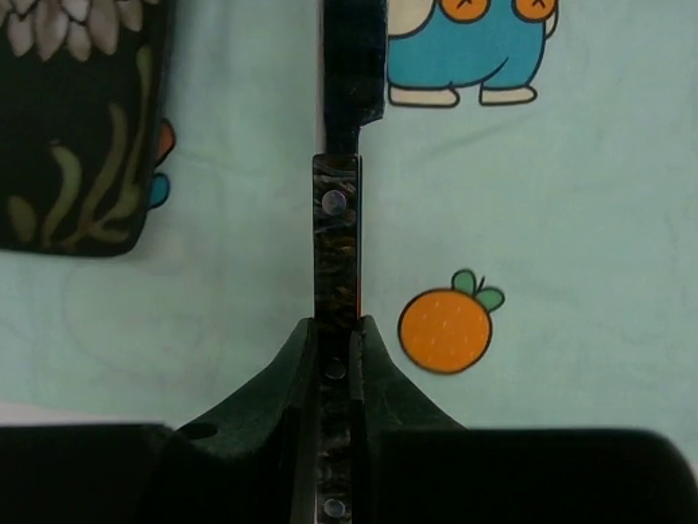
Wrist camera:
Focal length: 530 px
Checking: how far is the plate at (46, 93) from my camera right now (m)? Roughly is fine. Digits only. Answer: 0.19
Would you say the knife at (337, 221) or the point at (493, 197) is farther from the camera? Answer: point at (493, 197)
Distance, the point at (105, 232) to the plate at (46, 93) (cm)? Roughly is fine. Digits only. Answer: 6
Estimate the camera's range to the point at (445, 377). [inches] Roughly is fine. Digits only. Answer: 8
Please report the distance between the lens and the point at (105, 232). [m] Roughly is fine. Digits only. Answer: 0.18
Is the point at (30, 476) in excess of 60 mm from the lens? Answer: no
